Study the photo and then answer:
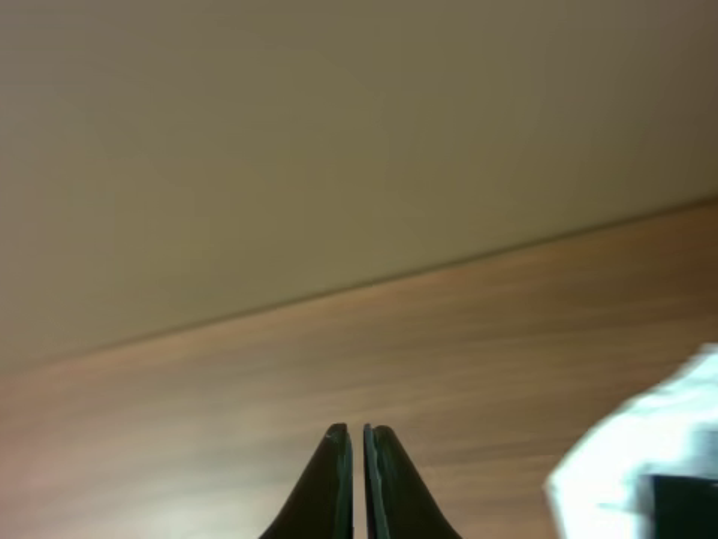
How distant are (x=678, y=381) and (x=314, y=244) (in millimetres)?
380

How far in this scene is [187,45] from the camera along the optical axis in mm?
356

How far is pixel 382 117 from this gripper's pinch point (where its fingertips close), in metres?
0.363

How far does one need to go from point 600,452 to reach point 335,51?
15.55 inches

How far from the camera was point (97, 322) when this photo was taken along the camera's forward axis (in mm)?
661

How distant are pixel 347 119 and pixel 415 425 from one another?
305 mm

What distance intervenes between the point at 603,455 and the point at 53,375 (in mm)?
743

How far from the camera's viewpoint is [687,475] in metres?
0.372

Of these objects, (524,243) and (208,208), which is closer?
(208,208)

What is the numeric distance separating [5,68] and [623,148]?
0.528m

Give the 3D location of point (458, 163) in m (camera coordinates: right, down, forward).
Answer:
(0.096, -0.102, 0.466)

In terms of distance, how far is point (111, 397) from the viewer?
2.178 feet

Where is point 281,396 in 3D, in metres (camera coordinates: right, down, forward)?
(-0.090, 0.148, 0.570)

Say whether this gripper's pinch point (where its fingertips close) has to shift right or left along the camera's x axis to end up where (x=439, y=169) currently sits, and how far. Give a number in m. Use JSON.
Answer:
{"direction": "right", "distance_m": 0.076}

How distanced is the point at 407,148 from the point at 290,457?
342mm

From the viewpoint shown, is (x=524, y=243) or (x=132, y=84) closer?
(x=132, y=84)

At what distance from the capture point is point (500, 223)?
54.0cm

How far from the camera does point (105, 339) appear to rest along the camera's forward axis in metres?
0.699

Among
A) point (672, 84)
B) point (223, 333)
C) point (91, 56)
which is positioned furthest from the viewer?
point (223, 333)

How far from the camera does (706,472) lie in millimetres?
367

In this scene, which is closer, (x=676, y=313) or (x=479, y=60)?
(x=479, y=60)

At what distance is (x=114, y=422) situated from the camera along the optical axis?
0.637 m

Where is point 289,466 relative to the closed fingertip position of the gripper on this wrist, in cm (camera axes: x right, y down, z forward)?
(-7.5, 17.4, 42.1)

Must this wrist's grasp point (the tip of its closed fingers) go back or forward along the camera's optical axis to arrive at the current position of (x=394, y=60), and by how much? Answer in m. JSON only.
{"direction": "forward", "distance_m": 0.280}

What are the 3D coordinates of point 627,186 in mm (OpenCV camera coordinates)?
(282, -87, 501)

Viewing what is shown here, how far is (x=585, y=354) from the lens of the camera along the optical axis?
475 mm

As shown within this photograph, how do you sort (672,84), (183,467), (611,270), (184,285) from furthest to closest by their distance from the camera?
(184,285) > (183,467) > (611,270) > (672,84)
